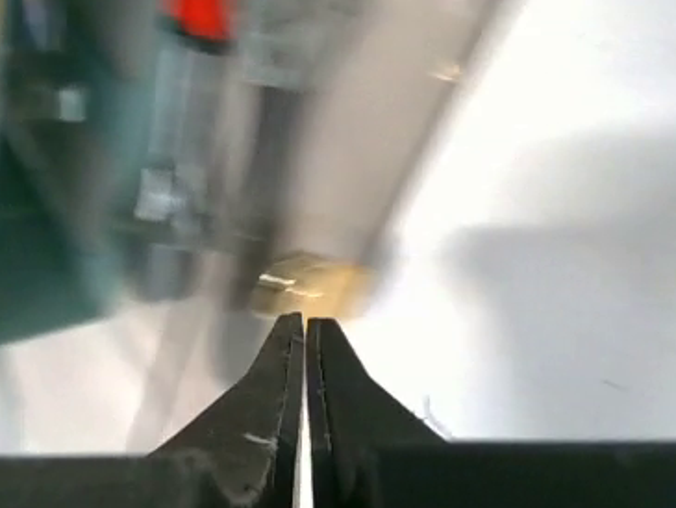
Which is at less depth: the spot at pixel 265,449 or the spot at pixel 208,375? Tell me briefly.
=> The spot at pixel 265,449, it seems.
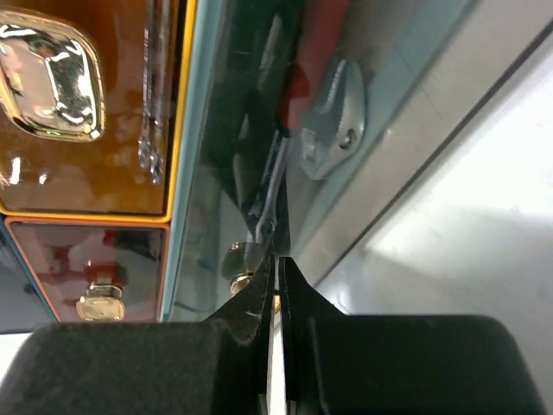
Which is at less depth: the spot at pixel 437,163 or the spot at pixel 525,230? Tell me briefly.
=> The spot at pixel 525,230, it seems.
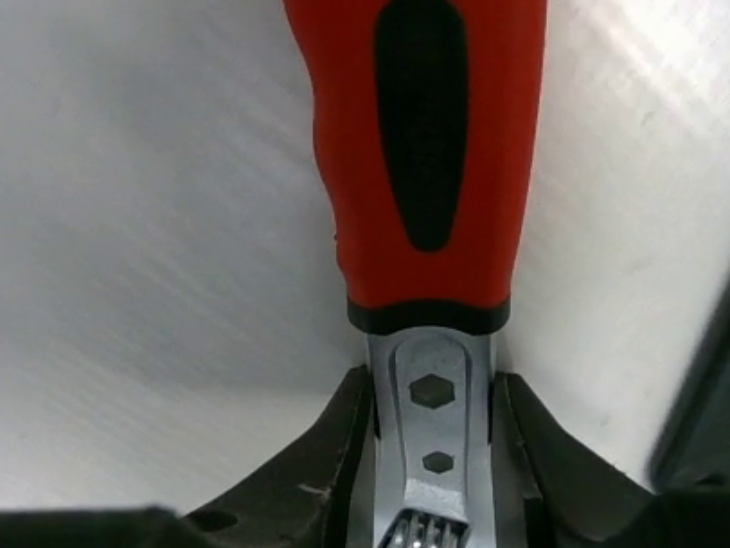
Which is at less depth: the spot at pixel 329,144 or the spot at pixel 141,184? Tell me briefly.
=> The spot at pixel 329,144, it seems.
